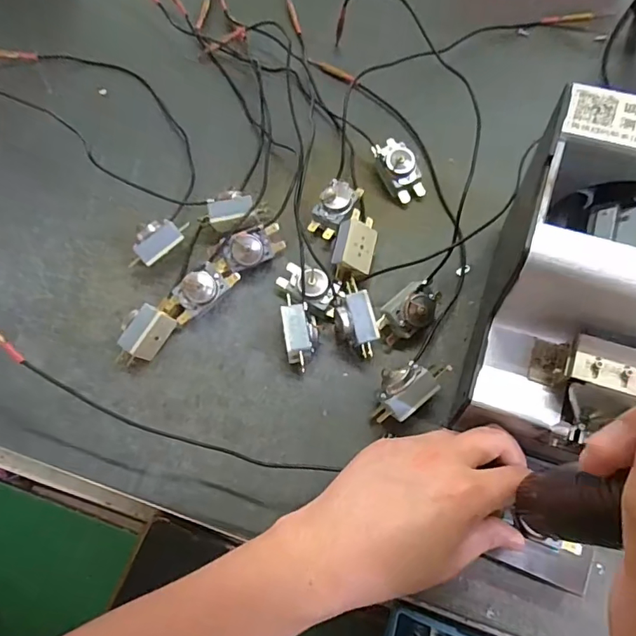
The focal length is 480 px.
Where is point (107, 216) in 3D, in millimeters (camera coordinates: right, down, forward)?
(-193, -92, 457)

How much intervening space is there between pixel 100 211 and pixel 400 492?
14.88 inches

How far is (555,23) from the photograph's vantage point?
0.474 meters

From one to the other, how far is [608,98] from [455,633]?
0.332 m

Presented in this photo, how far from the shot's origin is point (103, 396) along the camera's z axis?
37.4 cm

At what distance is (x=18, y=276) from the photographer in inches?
16.92

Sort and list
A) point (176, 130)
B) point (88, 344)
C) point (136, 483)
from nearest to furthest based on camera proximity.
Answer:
point (136, 483) → point (88, 344) → point (176, 130)

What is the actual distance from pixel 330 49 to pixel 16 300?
1.280ft

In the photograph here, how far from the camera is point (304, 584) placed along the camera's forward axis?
226 mm

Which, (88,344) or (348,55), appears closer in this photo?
(88,344)

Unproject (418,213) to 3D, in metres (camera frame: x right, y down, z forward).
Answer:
(0.088, -0.091, 0.420)

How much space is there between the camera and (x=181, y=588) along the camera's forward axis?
24.8 cm

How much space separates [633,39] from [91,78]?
545 millimetres

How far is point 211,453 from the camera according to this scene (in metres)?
0.343

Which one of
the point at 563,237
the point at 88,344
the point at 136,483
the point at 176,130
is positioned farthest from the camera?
the point at 176,130

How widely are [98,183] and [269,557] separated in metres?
0.391

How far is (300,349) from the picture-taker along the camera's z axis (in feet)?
1.149

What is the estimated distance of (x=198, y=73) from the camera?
0.510 m

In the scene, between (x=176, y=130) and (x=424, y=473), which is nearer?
(x=424, y=473)

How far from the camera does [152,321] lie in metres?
0.365

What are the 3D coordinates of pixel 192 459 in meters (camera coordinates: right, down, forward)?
(-0.090, 0.102, 0.345)

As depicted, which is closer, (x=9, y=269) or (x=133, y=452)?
(x=133, y=452)

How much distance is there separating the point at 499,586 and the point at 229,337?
26.2 centimetres
